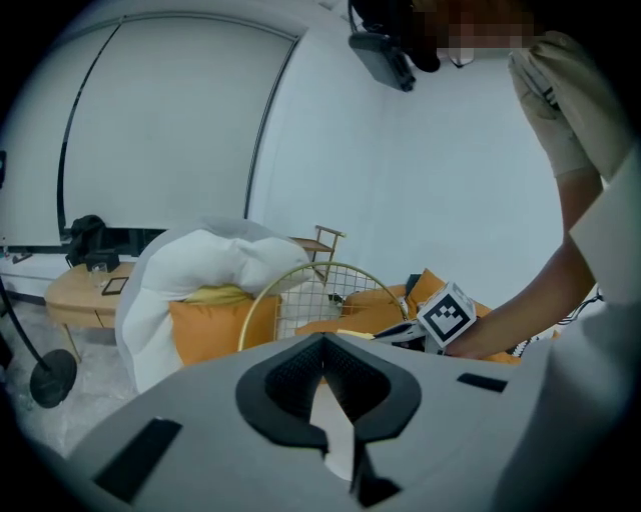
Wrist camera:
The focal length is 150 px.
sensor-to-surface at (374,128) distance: 44.5 inches
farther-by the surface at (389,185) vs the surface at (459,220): 18.0 inches
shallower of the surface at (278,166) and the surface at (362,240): the surface at (278,166)
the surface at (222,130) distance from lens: 30.8 inches
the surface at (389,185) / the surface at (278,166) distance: 40.6 inches
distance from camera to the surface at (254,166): 38.7 inches
